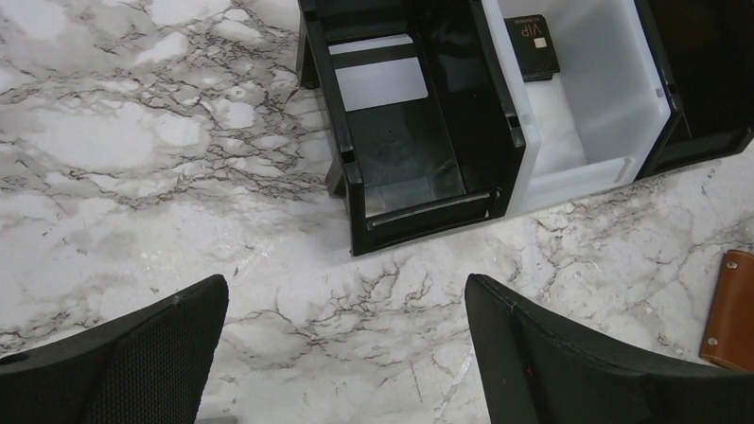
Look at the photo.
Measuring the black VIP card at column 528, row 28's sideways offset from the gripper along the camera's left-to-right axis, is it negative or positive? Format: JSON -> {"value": "positive"}
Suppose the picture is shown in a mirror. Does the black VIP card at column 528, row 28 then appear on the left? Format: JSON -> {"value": "yes"}
